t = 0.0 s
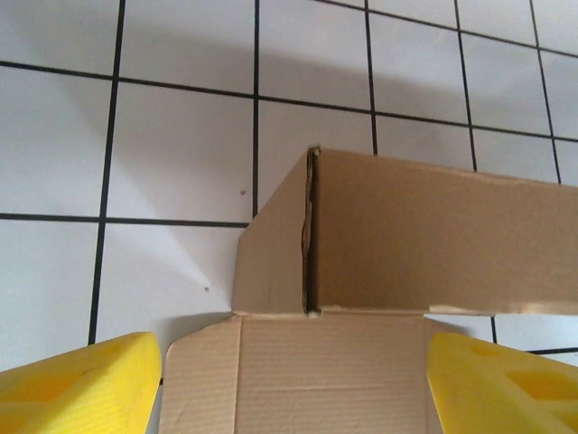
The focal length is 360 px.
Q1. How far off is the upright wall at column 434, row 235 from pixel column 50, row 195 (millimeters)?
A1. About 225 mm.

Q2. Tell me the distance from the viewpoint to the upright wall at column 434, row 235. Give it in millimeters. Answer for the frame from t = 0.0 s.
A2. About 110 mm.

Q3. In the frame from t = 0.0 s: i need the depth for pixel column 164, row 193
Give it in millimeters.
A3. About 242 mm.

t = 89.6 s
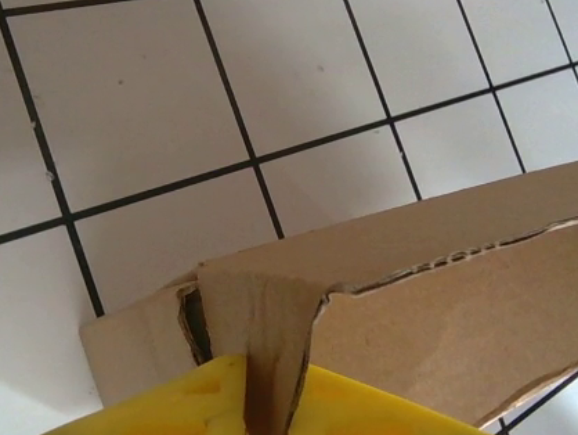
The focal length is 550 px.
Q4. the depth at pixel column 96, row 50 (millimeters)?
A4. About 257 mm.

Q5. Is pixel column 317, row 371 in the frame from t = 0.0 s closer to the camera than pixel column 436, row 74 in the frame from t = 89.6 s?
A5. Yep.

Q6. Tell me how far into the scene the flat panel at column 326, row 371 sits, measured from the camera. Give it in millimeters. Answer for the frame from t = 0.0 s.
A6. About 249 mm.

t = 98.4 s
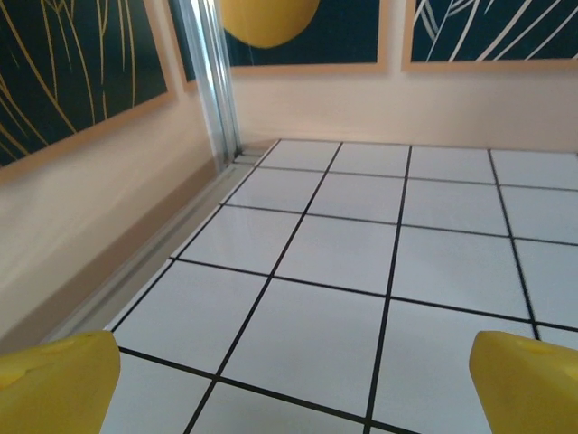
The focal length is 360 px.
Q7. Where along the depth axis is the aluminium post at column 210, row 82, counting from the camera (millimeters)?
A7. About 527 mm.

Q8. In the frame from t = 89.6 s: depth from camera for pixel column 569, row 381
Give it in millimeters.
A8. About 379 mm.

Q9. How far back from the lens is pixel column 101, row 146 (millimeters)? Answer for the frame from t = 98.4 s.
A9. About 379 mm.

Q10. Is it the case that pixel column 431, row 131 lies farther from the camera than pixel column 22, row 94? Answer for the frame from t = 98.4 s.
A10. Yep.

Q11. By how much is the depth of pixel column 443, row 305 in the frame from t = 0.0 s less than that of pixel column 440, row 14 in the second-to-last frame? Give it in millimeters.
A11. 270 mm.

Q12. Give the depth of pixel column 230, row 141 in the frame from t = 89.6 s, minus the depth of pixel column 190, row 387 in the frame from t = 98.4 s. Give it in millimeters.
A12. 53 mm.

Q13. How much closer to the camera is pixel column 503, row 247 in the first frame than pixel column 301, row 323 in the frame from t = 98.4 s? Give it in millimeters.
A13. 149 mm.

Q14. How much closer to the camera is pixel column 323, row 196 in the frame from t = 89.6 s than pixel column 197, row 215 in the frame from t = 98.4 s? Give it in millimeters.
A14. 116 mm.

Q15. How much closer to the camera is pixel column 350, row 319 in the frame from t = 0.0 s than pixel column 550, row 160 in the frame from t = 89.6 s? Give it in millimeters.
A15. 148 mm.

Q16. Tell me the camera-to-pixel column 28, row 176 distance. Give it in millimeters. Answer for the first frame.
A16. About 222 mm.

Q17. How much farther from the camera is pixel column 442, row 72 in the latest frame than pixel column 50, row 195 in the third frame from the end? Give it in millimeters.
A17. 224 mm.

